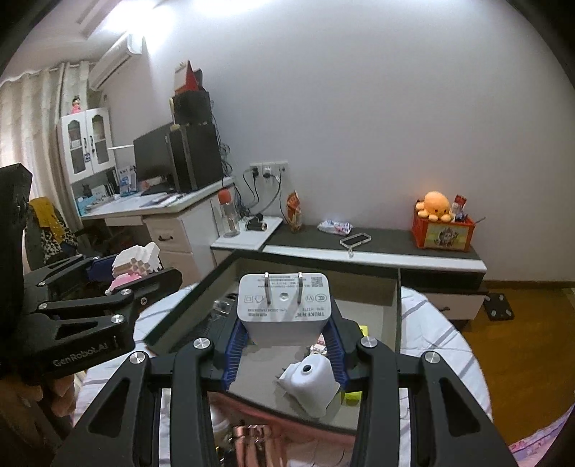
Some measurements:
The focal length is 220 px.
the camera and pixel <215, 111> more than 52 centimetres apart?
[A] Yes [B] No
A
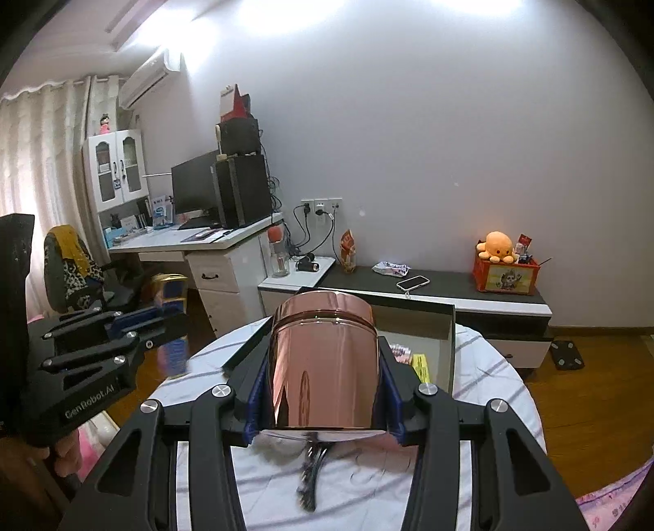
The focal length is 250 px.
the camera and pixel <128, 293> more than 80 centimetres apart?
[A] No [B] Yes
B
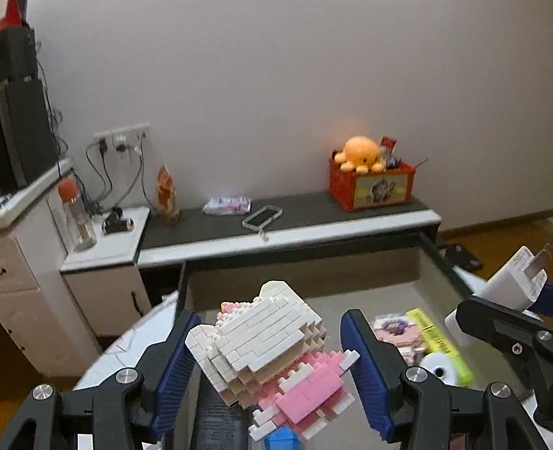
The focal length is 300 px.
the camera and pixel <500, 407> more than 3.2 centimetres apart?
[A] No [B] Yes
B
